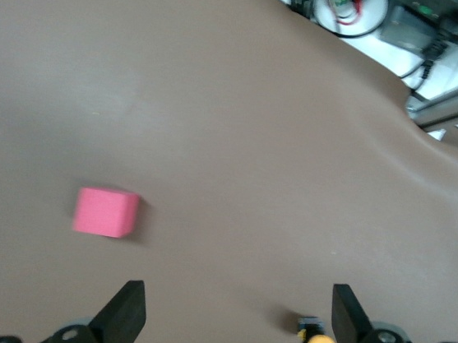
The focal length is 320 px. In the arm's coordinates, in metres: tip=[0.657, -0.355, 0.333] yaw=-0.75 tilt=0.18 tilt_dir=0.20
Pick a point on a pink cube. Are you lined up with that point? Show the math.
Pink cube: at (105, 211)
Going straight down, the gripper lands at: (230, 233)
Error right in the picture ≈ -0.168 m
Error up in the picture ≈ 0.039 m
Picture right, in the arm's axes = (cos(yaw), sin(yaw)) = (cos(-0.75), sin(-0.75)) = (0.732, -0.682)
Picture up, in the arm's axes = (-sin(yaw), cos(yaw)) = (0.682, 0.732)
Move = error right * picture right + error up * picture up = -0.168 * (0.732, -0.682) + 0.039 * (0.682, 0.732) = (-0.096, 0.143) m
Goal = tip + move = (0.657, -0.355) + (-0.096, 0.143) = (0.561, -0.212) m
Distance to move = sqrt((-0.096)^2 + 0.143^2) = 0.172 m
Lined up (within 0.02 m)? 0.172 >= 0.02, so no
